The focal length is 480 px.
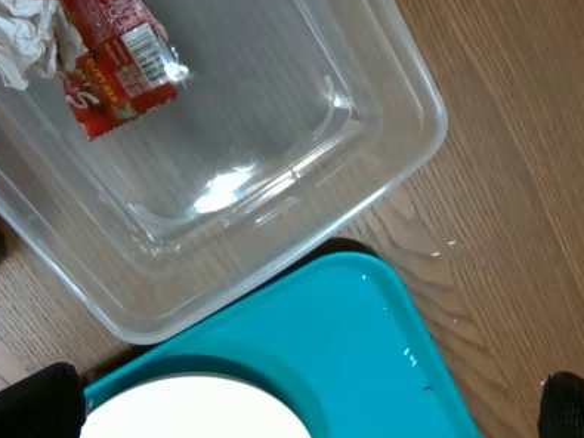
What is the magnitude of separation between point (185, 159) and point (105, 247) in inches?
3.03

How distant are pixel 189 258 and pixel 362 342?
0.144 metres

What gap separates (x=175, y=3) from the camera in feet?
0.935

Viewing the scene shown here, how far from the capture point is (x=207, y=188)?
315 mm

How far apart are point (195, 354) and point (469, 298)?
0.691 ft

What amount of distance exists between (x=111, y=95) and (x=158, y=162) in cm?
5.1

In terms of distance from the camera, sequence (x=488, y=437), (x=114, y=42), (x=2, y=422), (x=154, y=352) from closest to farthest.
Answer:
1. (x=2, y=422)
2. (x=114, y=42)
3. (x=154, y=352)
4. (x=488, y=437)

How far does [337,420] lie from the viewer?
1.229 ft

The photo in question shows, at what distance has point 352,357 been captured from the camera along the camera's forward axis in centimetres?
36.3

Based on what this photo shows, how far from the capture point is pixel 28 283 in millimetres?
312

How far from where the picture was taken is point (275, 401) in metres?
0.344

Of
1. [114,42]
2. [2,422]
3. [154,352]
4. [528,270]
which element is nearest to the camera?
[2,422]

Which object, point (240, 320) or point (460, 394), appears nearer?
point (240, 320)

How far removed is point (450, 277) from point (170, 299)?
205mm

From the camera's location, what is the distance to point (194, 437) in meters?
0.347

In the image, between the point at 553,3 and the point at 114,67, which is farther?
the point at 553,3

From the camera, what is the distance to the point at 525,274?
0.371 metres

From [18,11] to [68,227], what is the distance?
12.9 centimetres

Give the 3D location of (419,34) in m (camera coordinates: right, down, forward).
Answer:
(0.084, -0.121, 0.313)

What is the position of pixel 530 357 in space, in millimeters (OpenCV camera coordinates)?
(201, 116, 393)

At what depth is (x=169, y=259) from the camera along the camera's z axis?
32.2cm

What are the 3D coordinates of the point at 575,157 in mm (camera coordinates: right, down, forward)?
(216, -47, 353)
